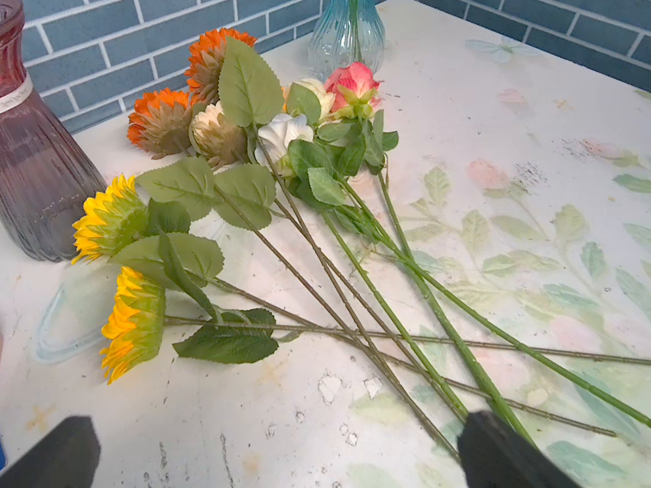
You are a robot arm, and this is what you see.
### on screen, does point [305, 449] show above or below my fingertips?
below

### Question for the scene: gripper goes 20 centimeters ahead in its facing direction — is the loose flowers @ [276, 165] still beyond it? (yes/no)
yes

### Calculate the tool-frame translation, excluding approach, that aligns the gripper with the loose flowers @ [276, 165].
left 0.1 centimeters, down 6.5 centimeters

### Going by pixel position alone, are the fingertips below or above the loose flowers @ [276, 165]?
below

